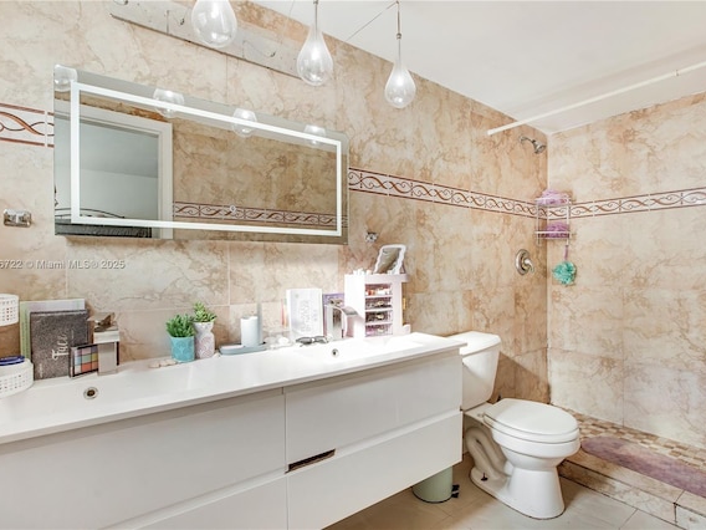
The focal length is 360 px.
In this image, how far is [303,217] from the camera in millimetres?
1660

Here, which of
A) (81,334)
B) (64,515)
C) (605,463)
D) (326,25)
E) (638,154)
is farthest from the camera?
(638,154)

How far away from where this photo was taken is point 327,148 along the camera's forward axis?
67.9 inches

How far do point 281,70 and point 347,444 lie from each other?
154cm

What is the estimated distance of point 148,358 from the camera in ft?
4.34

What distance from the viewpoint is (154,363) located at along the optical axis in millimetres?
1260

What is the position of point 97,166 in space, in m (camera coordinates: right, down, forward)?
(-0.85, -0.33, 1.23)

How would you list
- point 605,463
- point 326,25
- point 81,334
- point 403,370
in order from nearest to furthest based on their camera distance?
1. point 81,334
2. point 403,370
3. point 326,25
4. point 605,463

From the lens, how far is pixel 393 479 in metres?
1.38

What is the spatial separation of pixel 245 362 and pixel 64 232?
72 cm

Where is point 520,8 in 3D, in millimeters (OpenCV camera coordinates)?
(726, -1111, 1547)

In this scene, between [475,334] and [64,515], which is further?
[475,334]

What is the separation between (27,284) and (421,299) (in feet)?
5.58

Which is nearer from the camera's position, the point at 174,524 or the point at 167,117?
the point at 174,524

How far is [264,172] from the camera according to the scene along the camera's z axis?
61.9 inches

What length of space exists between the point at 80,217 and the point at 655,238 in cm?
317

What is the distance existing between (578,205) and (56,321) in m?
3.19

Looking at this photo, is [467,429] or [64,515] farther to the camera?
[467,429]

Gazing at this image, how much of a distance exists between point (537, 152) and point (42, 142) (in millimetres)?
3022

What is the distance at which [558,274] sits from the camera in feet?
9.29

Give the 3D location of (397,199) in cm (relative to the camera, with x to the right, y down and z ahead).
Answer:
(25, -36, 200)

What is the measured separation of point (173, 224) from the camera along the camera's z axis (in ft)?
4.43

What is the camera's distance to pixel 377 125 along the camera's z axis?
75.8 inches
